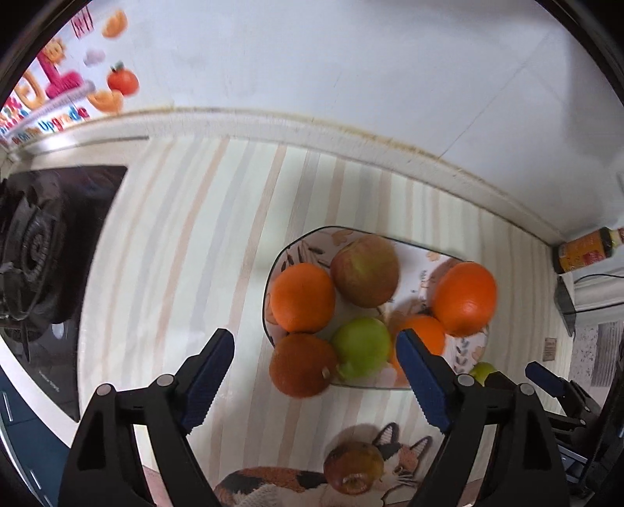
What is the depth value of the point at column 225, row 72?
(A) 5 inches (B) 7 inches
B
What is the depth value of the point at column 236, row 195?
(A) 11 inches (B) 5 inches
A
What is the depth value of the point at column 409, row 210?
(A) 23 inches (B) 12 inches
B
